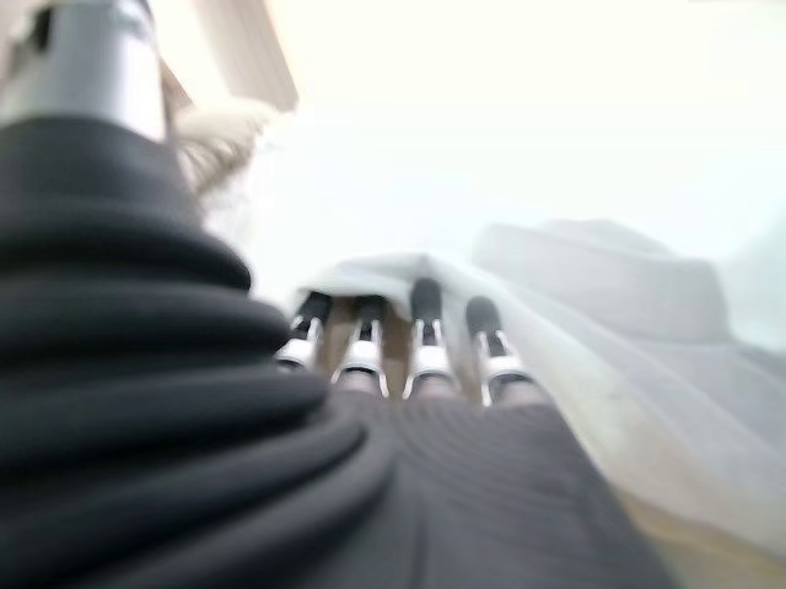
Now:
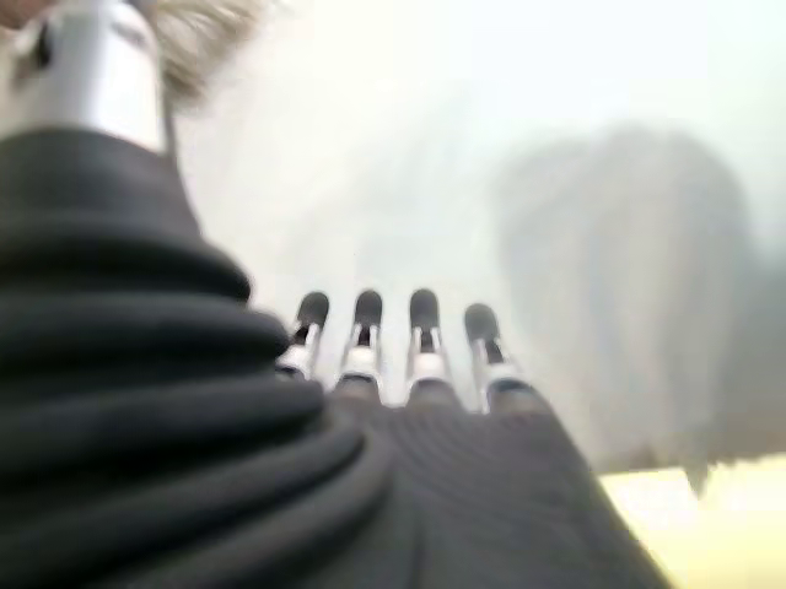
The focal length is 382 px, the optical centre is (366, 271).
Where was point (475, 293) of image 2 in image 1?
hidden
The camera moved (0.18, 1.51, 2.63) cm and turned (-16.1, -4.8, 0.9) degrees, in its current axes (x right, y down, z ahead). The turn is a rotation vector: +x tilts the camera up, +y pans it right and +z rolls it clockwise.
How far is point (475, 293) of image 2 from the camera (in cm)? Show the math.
In image 1: hidden, so can't triangulate
Depth ≈ 31.4 cm
